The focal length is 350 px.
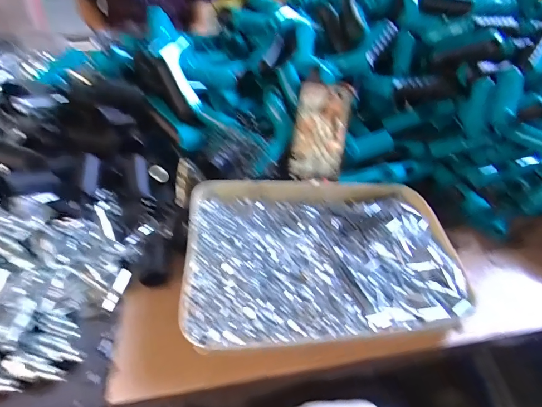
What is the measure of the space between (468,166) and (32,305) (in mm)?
642

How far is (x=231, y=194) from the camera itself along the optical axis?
48.1 centimetres

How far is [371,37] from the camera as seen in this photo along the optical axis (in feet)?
1.947

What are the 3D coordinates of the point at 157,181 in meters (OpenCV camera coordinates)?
(-0.165, -0.032, 0.522)

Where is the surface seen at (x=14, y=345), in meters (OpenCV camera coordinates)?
(-0.247, 0.138, 0.353)

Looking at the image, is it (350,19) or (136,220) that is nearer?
(136,220)

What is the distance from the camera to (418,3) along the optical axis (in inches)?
25.80

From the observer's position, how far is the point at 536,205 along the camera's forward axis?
53.2cm

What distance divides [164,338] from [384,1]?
706 mm

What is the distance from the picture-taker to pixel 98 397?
1.174 ft

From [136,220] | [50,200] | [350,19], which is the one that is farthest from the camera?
[350,19]

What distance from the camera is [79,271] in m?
0.424

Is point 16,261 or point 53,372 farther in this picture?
point 16,261

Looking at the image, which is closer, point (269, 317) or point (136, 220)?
point (269, 317)

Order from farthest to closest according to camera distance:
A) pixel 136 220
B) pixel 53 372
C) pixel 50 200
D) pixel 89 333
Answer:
pixel 136 220
pixel 50 200
pixel 89 333
pixel 53 372

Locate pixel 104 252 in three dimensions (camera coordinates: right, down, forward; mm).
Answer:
(-208, 62, 451)

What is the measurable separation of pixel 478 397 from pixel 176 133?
2.217 ft

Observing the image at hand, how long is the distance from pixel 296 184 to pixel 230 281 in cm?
18.4

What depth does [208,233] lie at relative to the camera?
436mm

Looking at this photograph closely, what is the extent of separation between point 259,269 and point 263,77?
346 mm

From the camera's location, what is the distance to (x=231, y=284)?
1.239ft

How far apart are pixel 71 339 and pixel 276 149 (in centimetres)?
35.3

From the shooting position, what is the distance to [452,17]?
593mm
